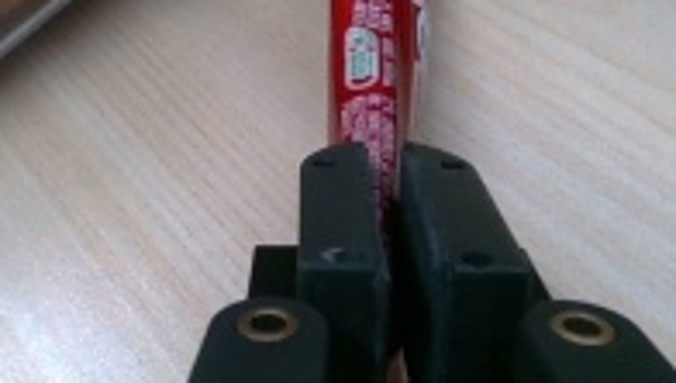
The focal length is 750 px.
The z-distance from the camera to point (x=650, y=181) is 0.139 m.
The z-distance from the camera to point (x=619, y=115) is 0.144 m.
Between point (x=563, y=346) and point (x=201, y=263), the one closer to the camera is point (x=563, y=346).
The distance between the camera and point (x=98, y=81) comes out to 0.153 m.
A string stretched from point (x=508, y=263) to point (x=577, y=201) would measure 0.068 m.
